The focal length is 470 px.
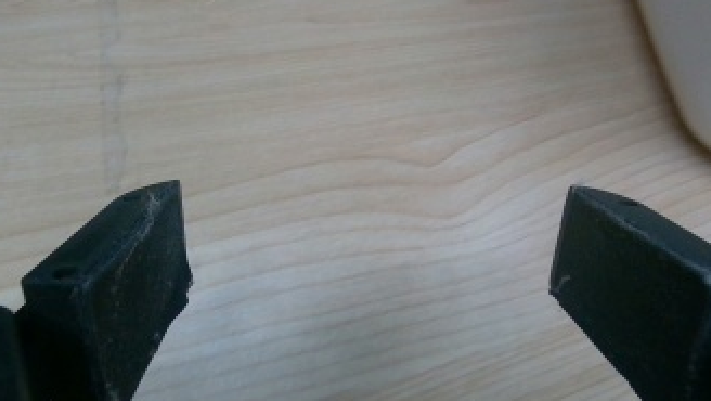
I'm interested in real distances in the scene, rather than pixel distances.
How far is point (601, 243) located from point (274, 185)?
0.385 ft

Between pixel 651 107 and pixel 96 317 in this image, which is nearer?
pixel 96 317

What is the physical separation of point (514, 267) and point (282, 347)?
3.20 inches

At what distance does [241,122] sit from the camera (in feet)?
0.641

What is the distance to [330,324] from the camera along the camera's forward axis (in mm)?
145

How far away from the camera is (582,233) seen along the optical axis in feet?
0.304

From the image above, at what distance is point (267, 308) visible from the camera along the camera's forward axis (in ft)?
0.480

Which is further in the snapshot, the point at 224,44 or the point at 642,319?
the point at 224,44

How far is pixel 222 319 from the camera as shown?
0.470 ft

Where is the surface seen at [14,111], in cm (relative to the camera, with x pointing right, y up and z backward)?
(-14.6, 3.8, -19.1)

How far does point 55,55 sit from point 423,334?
0.210 meters

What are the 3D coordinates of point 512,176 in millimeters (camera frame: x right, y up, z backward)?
(61, 9, -187)

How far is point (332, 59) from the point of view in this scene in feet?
0.739

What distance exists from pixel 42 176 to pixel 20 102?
0.158 ft

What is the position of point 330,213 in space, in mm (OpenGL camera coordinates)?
(-9, -5, -170)

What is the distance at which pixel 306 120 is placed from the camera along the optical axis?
7.82 inches

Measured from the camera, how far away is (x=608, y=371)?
14.2 cm

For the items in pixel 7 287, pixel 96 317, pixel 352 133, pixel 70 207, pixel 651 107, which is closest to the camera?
pixel 96 317

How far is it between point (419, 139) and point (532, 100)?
6.0 centimetres

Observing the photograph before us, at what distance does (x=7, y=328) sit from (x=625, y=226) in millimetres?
94

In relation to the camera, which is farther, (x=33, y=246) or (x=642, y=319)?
(x=33, y=246)

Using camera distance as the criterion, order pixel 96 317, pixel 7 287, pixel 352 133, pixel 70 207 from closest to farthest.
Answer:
1. pixel 96 317
2. pixel 7 287
3. pixel 70 207
4. pixel 352 133

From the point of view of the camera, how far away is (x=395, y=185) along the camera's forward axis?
0.180 m
